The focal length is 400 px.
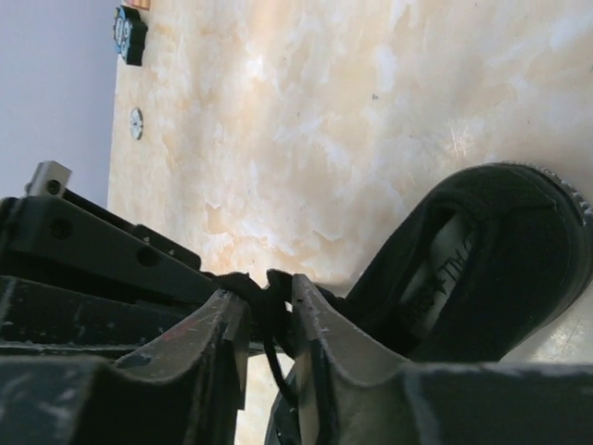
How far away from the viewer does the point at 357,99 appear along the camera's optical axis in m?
0.232

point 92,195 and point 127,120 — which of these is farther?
point 92,195

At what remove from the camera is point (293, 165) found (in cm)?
28.0

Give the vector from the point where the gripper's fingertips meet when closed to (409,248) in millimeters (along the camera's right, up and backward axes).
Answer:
(54, 11, -8)

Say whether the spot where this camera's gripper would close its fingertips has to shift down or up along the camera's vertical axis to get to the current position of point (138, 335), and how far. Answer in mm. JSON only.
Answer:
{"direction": "down", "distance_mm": 21}

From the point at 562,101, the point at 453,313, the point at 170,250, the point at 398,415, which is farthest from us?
the point at 170,250

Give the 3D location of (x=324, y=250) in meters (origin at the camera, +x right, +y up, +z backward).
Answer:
(0.018, -0.018, -0.262)

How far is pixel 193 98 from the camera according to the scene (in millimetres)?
384

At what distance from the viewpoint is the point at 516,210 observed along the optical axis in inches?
4.55

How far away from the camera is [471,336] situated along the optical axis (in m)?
0.138

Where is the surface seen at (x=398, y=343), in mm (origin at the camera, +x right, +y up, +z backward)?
(41, -48, -161)

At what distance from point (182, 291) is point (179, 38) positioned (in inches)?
12.79

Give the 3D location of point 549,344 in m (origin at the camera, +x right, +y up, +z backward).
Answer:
(0.103, -0.050, -0.166)

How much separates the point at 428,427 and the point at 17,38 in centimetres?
66.6

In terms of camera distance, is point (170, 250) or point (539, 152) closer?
point (539, 152)

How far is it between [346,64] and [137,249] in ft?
0.526

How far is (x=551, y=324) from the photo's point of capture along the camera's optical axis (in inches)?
6.50

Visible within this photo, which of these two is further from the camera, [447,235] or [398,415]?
[447,235]

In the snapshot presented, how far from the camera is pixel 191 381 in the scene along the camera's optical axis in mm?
60

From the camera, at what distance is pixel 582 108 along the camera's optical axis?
0.152 metres

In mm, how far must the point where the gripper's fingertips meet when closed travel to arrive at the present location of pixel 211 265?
247

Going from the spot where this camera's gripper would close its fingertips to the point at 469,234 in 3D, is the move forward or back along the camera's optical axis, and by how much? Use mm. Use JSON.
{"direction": "back", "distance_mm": 20}

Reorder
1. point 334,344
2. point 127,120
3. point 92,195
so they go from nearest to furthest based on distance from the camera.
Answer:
point 334,344
point 127,120
point 92,195

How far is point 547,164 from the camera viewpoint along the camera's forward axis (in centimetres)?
16.2

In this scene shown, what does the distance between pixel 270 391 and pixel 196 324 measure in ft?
0.855

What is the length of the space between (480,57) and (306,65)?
0.116m

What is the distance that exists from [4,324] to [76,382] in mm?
119
